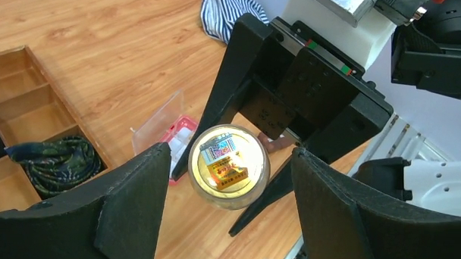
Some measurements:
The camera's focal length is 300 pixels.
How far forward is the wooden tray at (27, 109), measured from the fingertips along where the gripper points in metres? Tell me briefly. Around 0.20 meters forward.
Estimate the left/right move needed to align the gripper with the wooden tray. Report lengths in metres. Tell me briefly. 0.30 meters left or so.
